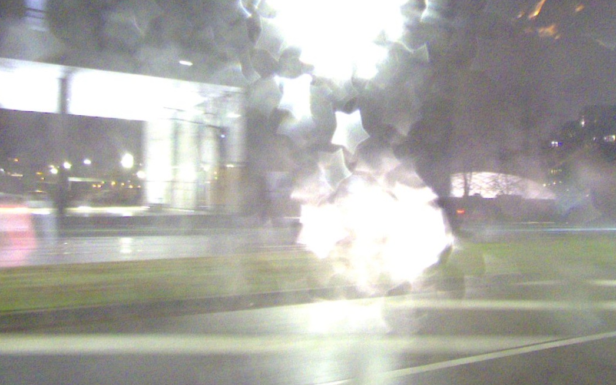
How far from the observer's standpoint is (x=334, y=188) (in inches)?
1400

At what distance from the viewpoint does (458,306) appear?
774 cm

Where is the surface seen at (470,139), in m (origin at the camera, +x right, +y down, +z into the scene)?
(8.48, -2.64, 30.72)

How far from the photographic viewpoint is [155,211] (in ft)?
96.4

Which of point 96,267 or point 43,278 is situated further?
point 96,267

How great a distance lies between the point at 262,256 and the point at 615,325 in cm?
585

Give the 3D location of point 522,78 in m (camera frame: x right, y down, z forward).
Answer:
(12.59, -6.43, 34.59)

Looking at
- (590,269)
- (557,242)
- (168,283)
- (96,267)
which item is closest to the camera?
(168,283)

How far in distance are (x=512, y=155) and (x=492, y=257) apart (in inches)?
984

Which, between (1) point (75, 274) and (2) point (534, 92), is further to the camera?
(2) point (534, 92)

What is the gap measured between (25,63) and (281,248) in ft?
69.9

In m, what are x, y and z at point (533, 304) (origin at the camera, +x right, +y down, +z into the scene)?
(3.04, 1.45, 7.94)

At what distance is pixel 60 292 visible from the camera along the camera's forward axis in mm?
6725

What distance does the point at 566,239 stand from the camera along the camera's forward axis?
16.7m

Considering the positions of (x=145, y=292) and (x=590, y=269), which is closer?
(x=145, y=292)

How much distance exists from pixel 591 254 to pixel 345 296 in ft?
23.0

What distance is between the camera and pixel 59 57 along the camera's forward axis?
2673cm

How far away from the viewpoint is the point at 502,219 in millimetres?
38767

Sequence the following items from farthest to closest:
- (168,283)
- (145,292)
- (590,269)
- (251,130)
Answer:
(251,130)
(590,269)
(168,283)
(145,292)

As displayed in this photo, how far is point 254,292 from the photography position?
744 centimetres

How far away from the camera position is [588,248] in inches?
560

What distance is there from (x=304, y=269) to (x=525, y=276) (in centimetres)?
400

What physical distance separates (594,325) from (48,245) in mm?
12310
